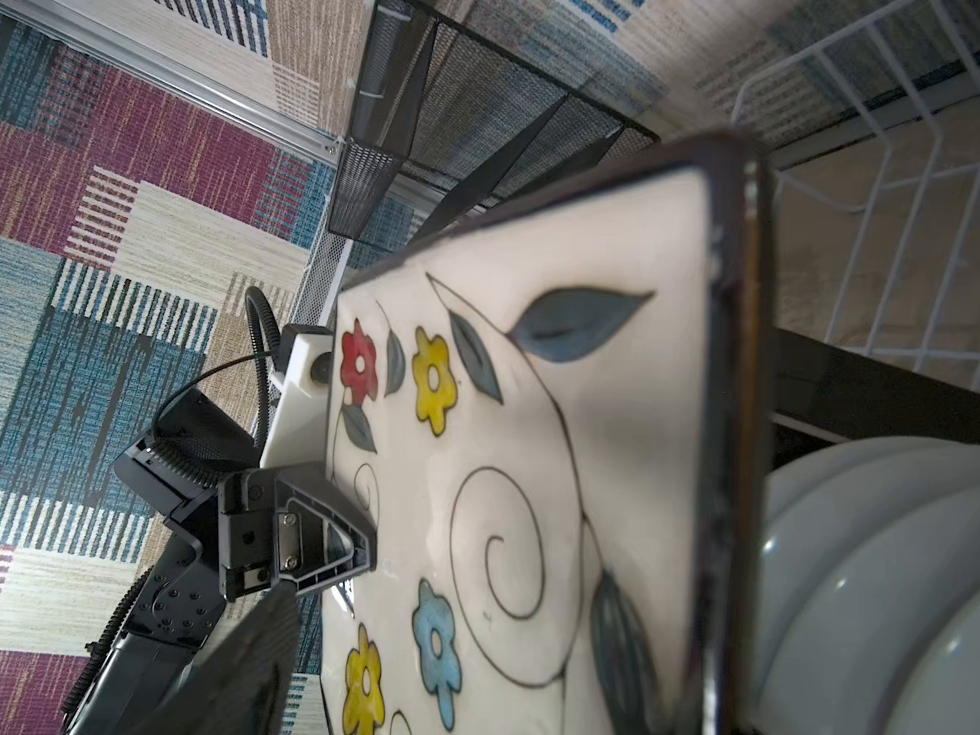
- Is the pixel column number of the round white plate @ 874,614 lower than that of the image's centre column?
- no
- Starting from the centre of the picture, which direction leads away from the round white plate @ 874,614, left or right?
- left
